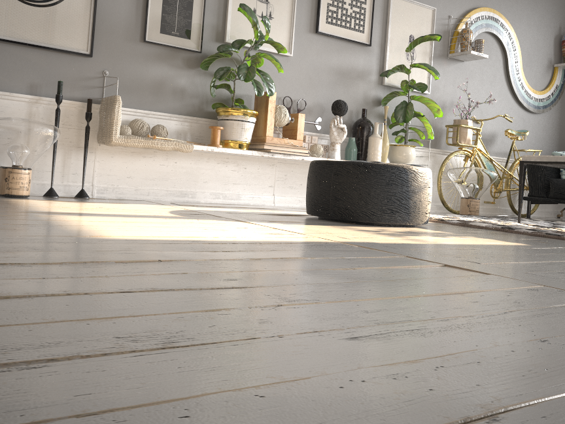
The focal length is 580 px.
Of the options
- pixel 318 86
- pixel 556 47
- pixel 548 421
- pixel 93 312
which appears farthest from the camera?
pixel 556 47

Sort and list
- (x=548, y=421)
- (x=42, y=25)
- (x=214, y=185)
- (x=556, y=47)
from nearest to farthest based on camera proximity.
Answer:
1. (x=548, y=421)
2. (x=42, y=25)
3. (x=214, y=185)
4. (x=556, y=47)

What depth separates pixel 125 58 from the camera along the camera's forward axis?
373 cm

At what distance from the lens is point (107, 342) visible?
2.43ft

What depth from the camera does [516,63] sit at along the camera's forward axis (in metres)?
5.92

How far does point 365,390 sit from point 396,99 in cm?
470

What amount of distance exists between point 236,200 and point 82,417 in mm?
3762

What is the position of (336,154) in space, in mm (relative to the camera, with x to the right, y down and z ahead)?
(423, -454, 4512)

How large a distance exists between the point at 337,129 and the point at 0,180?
2.43 meters

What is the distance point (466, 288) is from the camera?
1.34 m

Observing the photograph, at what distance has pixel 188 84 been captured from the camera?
399 centimetres

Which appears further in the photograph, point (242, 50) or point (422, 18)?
point (422, 18)

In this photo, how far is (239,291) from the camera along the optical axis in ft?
3.67

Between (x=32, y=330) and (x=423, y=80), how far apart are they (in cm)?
493

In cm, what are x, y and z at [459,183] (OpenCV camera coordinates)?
(154, -25, 502)

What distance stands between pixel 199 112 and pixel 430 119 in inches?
93.0

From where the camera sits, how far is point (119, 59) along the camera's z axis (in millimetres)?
3713

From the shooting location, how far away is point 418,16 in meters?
5.12

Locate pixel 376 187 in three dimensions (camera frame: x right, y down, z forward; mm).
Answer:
(498, -131, 3061)

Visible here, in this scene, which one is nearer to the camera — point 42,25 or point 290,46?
point 42,25

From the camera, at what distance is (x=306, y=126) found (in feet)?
15.0

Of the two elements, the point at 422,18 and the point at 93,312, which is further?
the point at 422,18

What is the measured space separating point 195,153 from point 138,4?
1065mm
